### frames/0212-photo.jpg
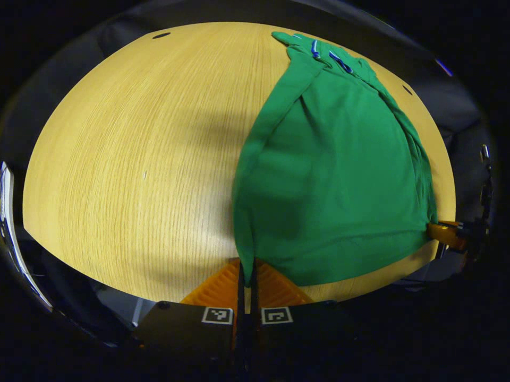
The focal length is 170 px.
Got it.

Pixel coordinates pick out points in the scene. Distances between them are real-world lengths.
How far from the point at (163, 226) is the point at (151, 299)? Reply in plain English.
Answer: My estimate is 3.6 inches.
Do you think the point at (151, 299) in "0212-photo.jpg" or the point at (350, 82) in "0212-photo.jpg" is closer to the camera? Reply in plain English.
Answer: The nearer one is the point at (151, 299) in "0212-photo.jpg".
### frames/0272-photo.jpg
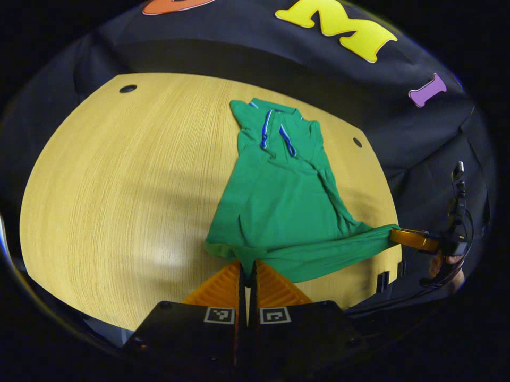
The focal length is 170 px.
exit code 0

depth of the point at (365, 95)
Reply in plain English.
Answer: That's 16.0 inches.
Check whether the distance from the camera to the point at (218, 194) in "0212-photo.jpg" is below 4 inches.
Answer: no
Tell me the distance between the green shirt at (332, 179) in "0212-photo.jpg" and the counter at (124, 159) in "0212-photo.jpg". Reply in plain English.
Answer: approx 8.0 inches
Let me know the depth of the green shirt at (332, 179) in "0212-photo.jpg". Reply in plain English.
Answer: The green shirt at (332, 179) in "0212-photo.jpg" sits about 6.0 inches away.
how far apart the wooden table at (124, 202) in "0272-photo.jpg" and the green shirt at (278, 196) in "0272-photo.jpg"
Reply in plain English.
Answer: About 10.4 inches.
